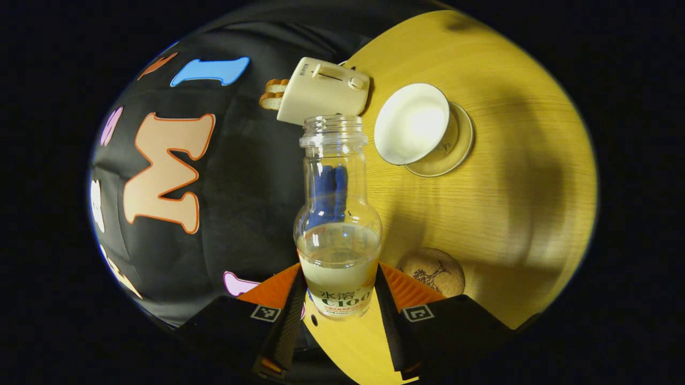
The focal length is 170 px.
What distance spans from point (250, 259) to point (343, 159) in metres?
0.48

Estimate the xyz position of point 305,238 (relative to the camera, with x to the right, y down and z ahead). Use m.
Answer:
(-0.022, 0.029, 0.098)

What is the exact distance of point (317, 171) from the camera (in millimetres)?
91

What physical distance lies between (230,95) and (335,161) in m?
0.50

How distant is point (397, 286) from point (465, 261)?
0.245ft

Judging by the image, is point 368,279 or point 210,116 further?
point 210,116

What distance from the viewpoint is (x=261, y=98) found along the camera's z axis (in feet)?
0.89

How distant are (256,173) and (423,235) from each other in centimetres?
42.2

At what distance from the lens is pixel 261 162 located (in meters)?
0.42

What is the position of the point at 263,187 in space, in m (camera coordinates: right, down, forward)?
(-0.214, -0.023, 0.430)

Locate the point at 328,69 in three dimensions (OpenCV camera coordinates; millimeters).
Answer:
(-25, -246, 221)

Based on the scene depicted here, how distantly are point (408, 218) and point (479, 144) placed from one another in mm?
121

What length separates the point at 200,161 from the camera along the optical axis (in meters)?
0.32

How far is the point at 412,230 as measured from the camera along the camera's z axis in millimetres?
174

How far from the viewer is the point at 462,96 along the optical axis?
0.13 metres

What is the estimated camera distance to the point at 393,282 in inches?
4.02

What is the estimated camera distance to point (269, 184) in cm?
43.8

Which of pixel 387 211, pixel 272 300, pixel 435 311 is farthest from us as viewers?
pixel 387 211

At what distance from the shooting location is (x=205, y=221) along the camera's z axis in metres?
0.34

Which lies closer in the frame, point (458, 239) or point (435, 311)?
point (435, 311)

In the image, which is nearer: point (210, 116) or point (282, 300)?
point (282, 300)

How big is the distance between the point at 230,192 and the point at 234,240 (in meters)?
0.15

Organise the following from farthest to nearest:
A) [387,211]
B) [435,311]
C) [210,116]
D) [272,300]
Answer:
[210,116] → [387,211] → [272,300] → [435,311]
